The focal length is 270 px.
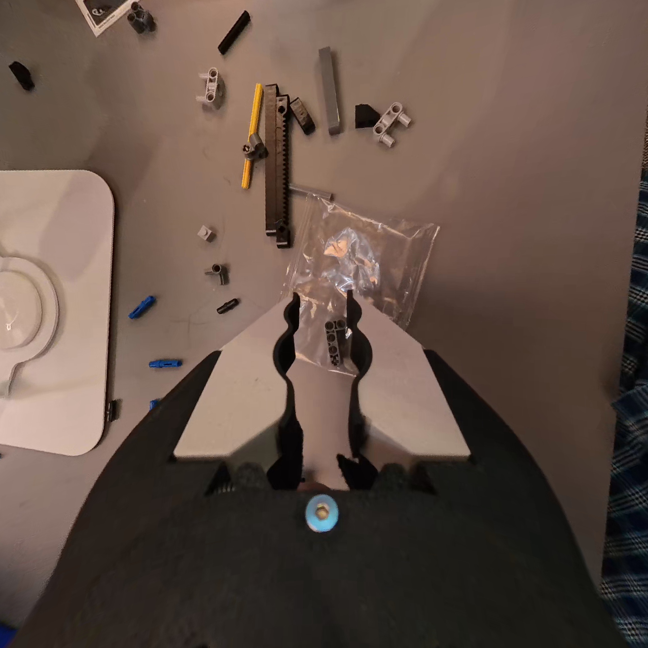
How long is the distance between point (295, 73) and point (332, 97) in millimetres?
38

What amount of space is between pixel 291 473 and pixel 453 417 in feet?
0.517

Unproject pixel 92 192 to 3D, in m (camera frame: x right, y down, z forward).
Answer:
(-0.181, -0.102, 0.213)

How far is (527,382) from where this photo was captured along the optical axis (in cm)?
17.2

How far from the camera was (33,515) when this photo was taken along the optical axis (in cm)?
23.1

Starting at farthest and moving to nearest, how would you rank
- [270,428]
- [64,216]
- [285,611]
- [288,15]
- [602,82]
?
1. [64,216]
2. [288,15]
3. [602,82]
4. [270,428]
5. [285,611]

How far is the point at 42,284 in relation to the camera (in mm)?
216

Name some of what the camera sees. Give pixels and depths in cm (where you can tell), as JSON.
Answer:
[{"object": "grey table", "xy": [491, 175], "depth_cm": 17.2}, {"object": "light grey pin connector", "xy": [390, 123], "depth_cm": 17.4}, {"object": "black pin", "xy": [227, 305], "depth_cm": 19.6}, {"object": "long black gear rack", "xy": [277, 164], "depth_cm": 18.7}, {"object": "clear plastic bag", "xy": [365, 266]}, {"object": "dark grey L-shaped beam", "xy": [333, 342], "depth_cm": 18.0}]

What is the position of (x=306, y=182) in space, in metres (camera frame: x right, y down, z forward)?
(-0.012, -0.100, 0.191)

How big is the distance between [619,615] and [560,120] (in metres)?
0.325

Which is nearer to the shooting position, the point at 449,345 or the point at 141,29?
the point at 449,345

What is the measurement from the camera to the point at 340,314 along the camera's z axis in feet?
0.616

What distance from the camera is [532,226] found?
0.556ft

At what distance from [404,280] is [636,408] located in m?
0.140

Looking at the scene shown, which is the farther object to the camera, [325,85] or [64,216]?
[64,216]

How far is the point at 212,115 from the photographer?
7.87 inches

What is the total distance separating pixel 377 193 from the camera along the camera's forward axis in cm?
18.4

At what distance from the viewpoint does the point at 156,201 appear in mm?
208
